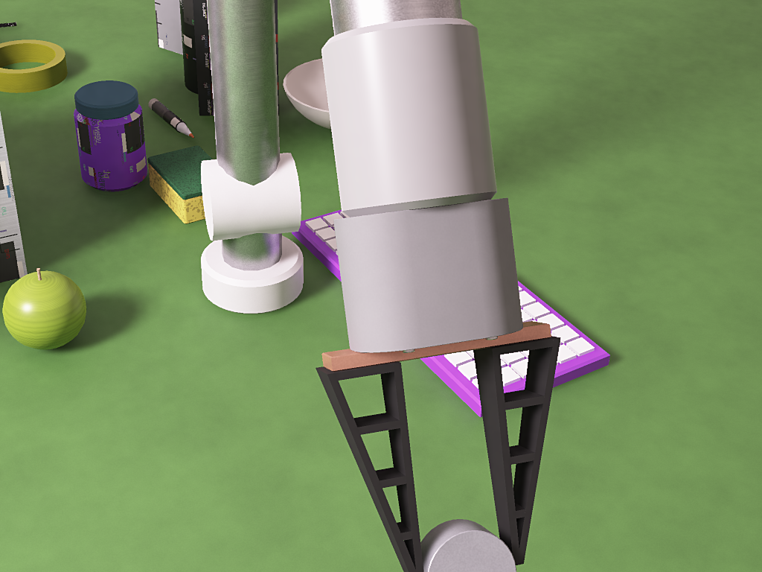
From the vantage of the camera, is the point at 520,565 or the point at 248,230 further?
the point at 248,230

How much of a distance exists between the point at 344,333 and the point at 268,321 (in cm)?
6.6

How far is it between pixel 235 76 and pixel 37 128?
444 mm

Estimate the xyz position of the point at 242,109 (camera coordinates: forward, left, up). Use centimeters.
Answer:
(88.3, 10.8, 13.8)

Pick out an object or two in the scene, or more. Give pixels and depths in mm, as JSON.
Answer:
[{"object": "sponge", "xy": [180, 181], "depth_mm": 1080}, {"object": "jar", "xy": [110, 135], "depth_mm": 1084}]

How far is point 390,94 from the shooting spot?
1.387 feet

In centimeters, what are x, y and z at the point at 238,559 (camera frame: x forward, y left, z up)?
(74.3, 9.4, -18.0)

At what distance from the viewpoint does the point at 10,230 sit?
96.6cm

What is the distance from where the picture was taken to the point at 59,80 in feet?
4.337

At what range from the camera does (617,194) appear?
3.808 feet

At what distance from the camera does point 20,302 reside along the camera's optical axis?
880 mm

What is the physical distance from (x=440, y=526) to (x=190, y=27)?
92.4 cm

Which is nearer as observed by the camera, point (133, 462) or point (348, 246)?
point (348, 246)

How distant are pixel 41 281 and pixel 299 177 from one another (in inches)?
13.60

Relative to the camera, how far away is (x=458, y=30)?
0.429 m

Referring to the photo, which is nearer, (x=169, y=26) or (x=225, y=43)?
(x=225, y=43)

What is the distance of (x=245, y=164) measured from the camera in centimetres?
90.5

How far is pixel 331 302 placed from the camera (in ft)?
3.232
